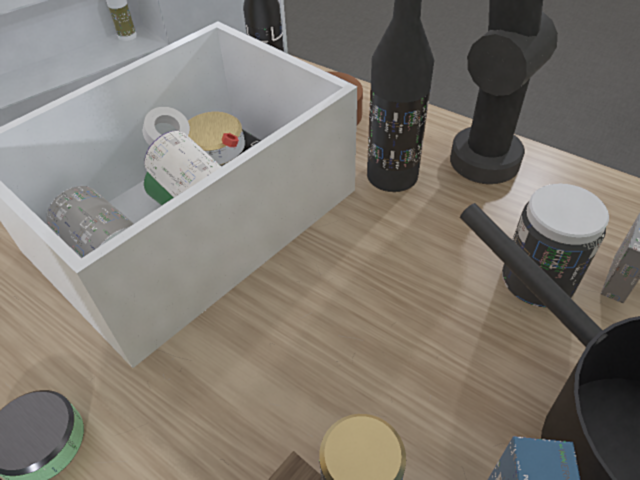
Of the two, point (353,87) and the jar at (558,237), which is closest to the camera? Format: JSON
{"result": "jar at (558,237)"}

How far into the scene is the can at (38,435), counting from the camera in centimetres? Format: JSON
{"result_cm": 51.8}

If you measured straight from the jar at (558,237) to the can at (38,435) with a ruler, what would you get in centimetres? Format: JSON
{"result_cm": 54.6}

